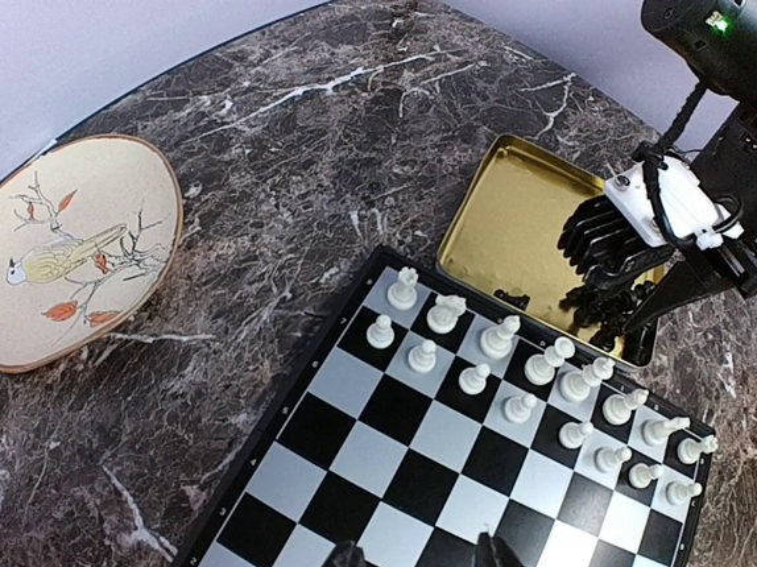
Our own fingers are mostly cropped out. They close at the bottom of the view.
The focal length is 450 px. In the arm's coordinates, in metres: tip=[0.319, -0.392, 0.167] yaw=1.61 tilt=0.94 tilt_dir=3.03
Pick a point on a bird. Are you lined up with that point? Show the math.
Bird: at (48, 263)
Where the gripper would land if it went straight down: (364, 551)
Gap right in the image: about -0.238 m
Gap up in the image: about 0.160 m
Image right, in the arm's axes = (cos(yaw), sin(yaw)) = (cos(1.61), sin(1.61)) = (-0.039, 0.999)
Image up, in the arm's axes = (-sin(yaw), cos(yaw)) = (-0.999, -0.039)
Move = gap right * image right + gap up * image up = -0.238 * (-0.039, 0.999) + 0.160 * (-0.999, -0.039) = (-0.151, -0.244) m
New position = tip + move = (0.319, -0.392) + (-0.151, -0.244) = (0.168, -0.636) m
Distance to move = sqrt((-0.151)^2 + (-0.244)^2) = 0.287 m
Lined up (within 0.02 m)? 0.287 >= 0.02, so no
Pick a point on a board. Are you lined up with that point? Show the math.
Board: at (371, 454)
Where the gripper would land if it went straight down: (364, 551)
Gap right in the image: about 0.002 m
Gap up in the image: about 0.052 m
Image right, in the arm's axes = (cos(yaw), sin(yaw)) = (cos(1.61), sin(1.61)) = (-0.039, 0.999)
Image up, in the arm's axes = (-sin(yaw), cos(yaw)) = (-0.999, -0.039)
Move = gap right * image right + gap up * image up = 0.002 * (-0.039, 0.999) + 0.052 * (-0.999, -0.039) = (-0.052, 0.000) m
New position = tip + move = (0.319, -0.392) + (-0.052, 0.000) = (0.267, -0.392) m
Distance to move = sqrt((-0.052)^2 + 0.000^2) = 0.052 m
Lined up (within 0.02 m)? 0.052 >= 0.02, so no
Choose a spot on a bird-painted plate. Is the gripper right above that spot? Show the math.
Bird-painted plate: at (92, 210)
Where the gripper would land if it went straight down: (364, 551)
Gap right in the image: about -0.218 m
Gap up in the image: about 0.210 m
Image right, in the arm's axes = (cos(yaw), sin(yaw)) = (cos(1.61), sin(1.61)) = (-0.039, 0.999)
Image up, in the arm's axes = (-sin(yaw), cos(yaw)) = (-0.999, -0.039)
Move = gap right * image right + gap up * image up = -0.218 * (-0.039, 0.999) + 0.210 * (-0.999, -0.039) = (-0.201, -0.226) m
New position = tip + move = (0.319, -0.392) + (-0.201, -0.226) = (0.118, -0.618) m
Distance to move = sqrt((-0.201)^2 + (-0.226)^2) = 0.302 m
Lined up (within 0.02 m)? 0.302 >= 0.02, so no
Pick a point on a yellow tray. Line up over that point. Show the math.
Yellow tray: at (499, 244)
Where the gripper would land if it went straight down: (364, 551)
Gap right in the image: about 0.093 m
Gap up in the image: about 0.211 m
Image right, in the arm's axes = (cos(yaw), sin(yaw)) = (cos(1.61), sin(1.61)) = (-0.039, 0.999)
Image up, in the arm's axes = (-sin(yaw), cos(yaw)) = (-0.999, -0.039)
Move = gap right * image right + gap up * image up = 0.093 * (-0.039, 0.999) + 0.211 * (-0.999, -0.039) = (-0.214, 0.085) m
New position = tip + move = (0.319, -0.392) + (-0.214, 0.085) = (0.105, -0.307) m
Distance to move = sqrt((-0.214)^2 + 0.085^2) = 0.230 m
Lined up already (within 0.02 m)? 0.230 >= 0.02, so no
